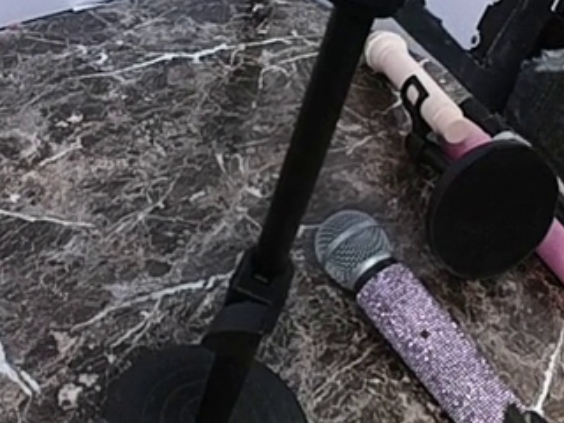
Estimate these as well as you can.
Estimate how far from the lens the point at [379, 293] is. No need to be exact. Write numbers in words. three hundred seventy-eight millimetres
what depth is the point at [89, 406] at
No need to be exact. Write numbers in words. three hundred nine millimetres
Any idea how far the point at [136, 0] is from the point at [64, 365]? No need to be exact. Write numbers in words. four hundred eighty-nine millimetres
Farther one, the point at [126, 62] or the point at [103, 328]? the point at [126, 62]
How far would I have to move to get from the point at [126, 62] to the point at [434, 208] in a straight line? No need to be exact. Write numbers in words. three hundred thirty-three millimetres
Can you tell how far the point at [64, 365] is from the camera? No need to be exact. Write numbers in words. three hundred twenty-two millimetres
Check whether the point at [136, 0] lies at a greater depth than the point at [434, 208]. yep
